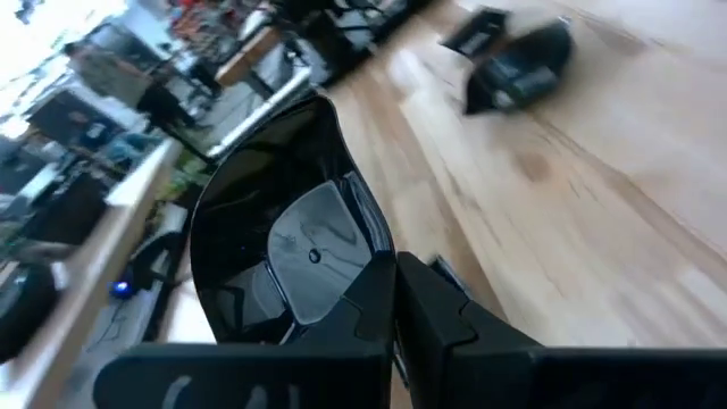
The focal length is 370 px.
Relative to the camera, is the spot at pixel (442,362) nearer than the spot at pixel (477,81)? Yes or no?

Yes.

Can you tell how far the spot at pixel (61,252) is from the camera?

~0.339 metres.

Camera distance of the spot at pixel (699,25)?

~0.257 metres.

camera to the spot at pixel (80,272) longer than camera to the spot at pixel (354,108)? Yes or no?

No.

How far does the spot at pixel (477,81) sit from the spot at pixel (442,362)?

~0.324 metres.

Report the point-to-point distance between the spot at pixel (354,108) and the spot at pixel (618,108).

~0.350 metres.

how far away is the spot at pixel (699,25) from the spot at pixel (61,252)

~0.551 metres.

What depth would a depth sensor at the camera report for the spot at pixel (618,108)?

~0.258 metres.

